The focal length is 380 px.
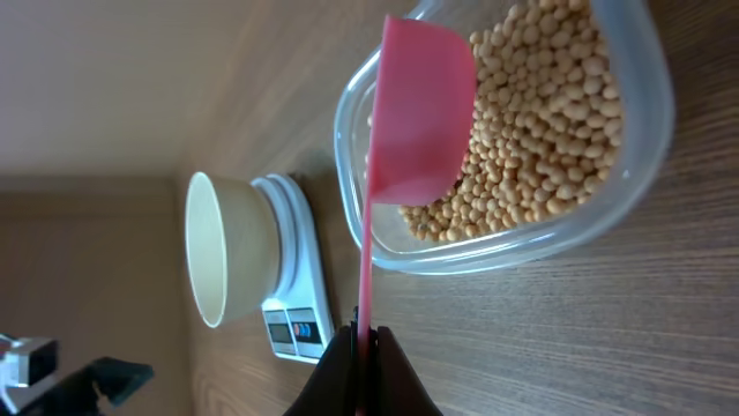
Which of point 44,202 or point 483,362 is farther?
point 44,202

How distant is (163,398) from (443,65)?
1196 millimetres

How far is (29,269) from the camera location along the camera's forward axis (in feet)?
2.938

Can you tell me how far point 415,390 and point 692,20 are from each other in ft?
0.608

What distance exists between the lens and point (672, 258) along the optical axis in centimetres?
15.9

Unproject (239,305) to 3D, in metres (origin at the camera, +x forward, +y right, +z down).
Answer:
(0.364, -0.123, 0.095)

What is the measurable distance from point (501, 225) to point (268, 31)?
435mm

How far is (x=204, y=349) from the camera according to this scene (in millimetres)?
874

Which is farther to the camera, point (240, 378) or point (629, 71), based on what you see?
point (240, 378)

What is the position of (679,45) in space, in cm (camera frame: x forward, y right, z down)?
(15.4, 13.0, -6.7)

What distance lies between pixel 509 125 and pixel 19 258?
3.793 feet

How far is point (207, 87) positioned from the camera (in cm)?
70.7

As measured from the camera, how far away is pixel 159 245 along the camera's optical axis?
106.6cm

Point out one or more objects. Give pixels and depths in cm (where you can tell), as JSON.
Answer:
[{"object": "clear tub", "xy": [647, 173]}, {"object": "beans", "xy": [543, 127], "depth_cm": 16.5}, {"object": "pink scoop", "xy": [422, 116], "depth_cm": 11.9}]

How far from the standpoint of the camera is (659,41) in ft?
0.520

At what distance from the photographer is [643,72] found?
4.18 inches

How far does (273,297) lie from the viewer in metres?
0.422

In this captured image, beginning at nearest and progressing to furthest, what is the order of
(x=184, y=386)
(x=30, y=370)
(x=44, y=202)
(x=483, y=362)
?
(x=483, y=362), (x=30, y=370), (x=44, y=202), (x=184, y=386)
